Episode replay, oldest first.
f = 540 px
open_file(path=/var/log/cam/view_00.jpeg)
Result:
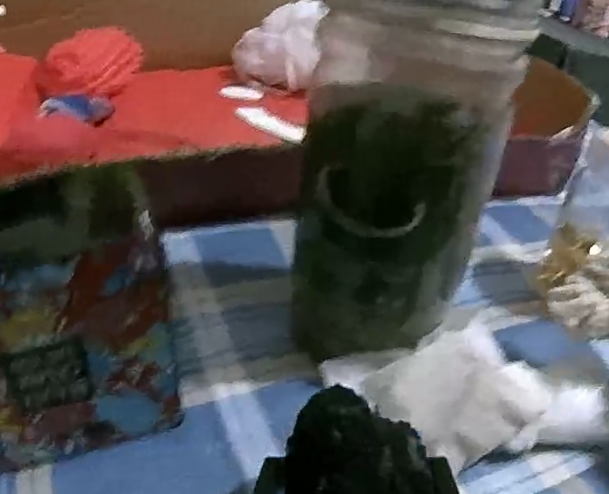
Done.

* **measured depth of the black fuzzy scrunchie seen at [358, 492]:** 9 cm
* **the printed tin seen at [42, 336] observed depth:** 11 cm
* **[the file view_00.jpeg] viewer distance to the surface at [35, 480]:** 13 cm
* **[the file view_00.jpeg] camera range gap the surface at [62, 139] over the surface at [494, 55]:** 13 cm
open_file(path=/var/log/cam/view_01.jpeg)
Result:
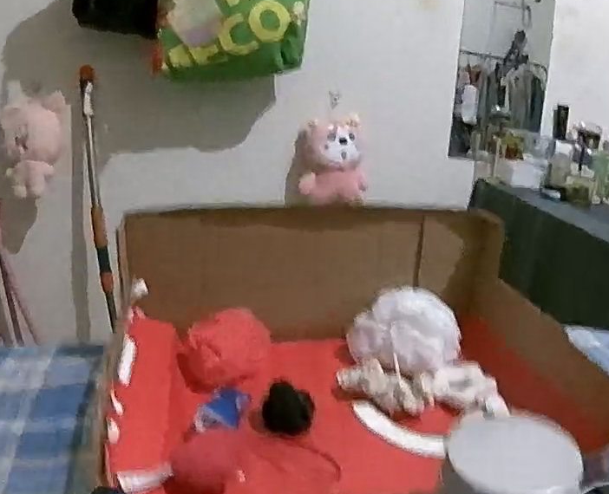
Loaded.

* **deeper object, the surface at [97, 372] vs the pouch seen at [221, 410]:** the surface at [97, 372]
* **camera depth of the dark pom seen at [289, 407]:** 37 cm
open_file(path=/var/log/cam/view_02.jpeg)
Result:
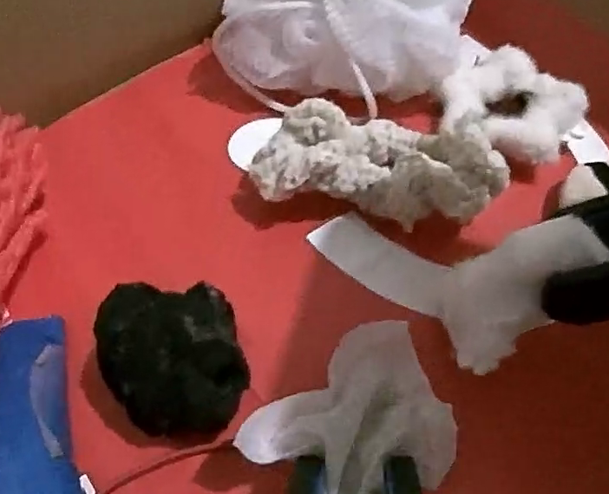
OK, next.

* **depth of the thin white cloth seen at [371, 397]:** 12 cm
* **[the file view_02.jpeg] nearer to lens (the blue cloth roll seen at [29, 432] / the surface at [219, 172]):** the blue cloth roll seen at [29, 432]
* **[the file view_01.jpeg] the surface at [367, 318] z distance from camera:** 49 cm
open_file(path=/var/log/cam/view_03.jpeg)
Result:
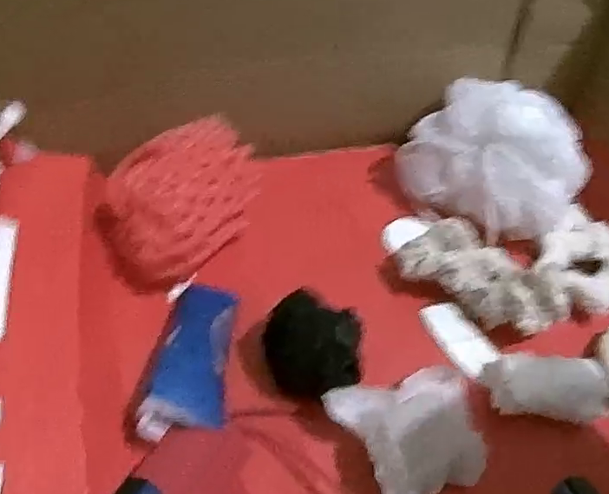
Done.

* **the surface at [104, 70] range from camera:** 24 cm
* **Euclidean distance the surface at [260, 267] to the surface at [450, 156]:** 11 cm
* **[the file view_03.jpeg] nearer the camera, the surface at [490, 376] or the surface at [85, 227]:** the surface at [490, 376]
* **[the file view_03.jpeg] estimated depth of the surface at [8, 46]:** 21 cm
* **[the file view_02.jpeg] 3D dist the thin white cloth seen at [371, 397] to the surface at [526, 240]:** 6 cm
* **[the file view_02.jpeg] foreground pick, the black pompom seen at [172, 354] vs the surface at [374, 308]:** the black pompom seen at [172, 354]
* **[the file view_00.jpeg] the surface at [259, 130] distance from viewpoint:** 33 cm
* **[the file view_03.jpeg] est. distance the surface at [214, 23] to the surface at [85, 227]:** 11 cm
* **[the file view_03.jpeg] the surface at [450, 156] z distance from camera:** 26 cm
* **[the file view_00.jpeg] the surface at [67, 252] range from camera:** 11 cm
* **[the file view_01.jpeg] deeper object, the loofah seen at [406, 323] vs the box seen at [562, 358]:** the loofah
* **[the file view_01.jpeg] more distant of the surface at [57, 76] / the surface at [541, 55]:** the surface at [541, 55]
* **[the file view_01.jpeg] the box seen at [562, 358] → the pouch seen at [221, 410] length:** 28 cm
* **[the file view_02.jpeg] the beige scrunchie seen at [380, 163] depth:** 17 cm
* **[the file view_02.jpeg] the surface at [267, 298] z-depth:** 16 cm
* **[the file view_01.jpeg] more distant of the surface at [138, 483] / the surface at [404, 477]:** the surface at [404, 477]
